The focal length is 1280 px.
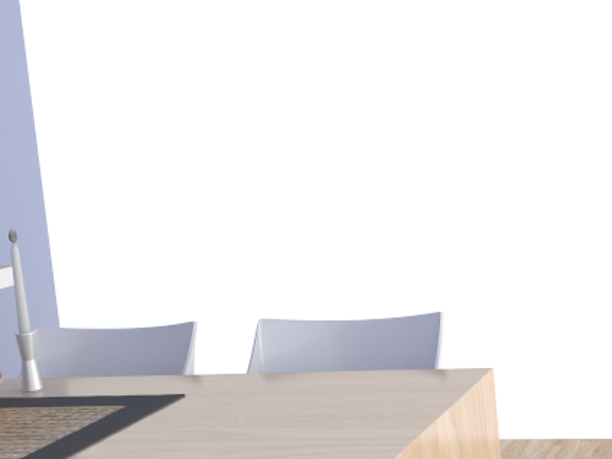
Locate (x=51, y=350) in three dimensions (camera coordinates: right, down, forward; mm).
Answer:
(-611, 292, 3141)

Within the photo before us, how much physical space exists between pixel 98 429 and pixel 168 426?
4.9 inches

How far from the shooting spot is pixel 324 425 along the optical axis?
2.16m

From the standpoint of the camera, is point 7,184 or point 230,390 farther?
point 7,184

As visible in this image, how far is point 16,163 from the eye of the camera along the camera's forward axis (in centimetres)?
509

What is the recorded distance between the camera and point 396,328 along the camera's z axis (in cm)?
284

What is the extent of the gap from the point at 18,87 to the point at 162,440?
322 centimetres

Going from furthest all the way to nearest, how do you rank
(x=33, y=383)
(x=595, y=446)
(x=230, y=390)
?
(x=595, y=446)
(x=33, y=383)
(x=230, y=390)

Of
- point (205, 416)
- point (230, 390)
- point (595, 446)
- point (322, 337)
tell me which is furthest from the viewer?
point (595, 446)

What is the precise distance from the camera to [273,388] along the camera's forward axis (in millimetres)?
2496

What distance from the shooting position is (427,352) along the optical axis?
9.09 ft

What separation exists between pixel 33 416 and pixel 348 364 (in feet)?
2.43

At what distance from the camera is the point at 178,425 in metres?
2.28

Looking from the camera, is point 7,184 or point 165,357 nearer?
point 165,357

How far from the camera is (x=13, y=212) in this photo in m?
5.05

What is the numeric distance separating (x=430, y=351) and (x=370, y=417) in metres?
0.61

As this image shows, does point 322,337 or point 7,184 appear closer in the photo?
point 322,337

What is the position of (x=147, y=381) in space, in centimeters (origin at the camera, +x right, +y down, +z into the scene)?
(-33, 32, 270)

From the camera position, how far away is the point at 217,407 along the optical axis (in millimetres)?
2384

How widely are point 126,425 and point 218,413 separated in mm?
164

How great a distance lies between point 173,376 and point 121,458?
65cm

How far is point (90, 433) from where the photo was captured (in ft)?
7.44

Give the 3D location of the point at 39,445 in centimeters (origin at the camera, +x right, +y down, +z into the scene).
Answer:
(-45, 37, 223)
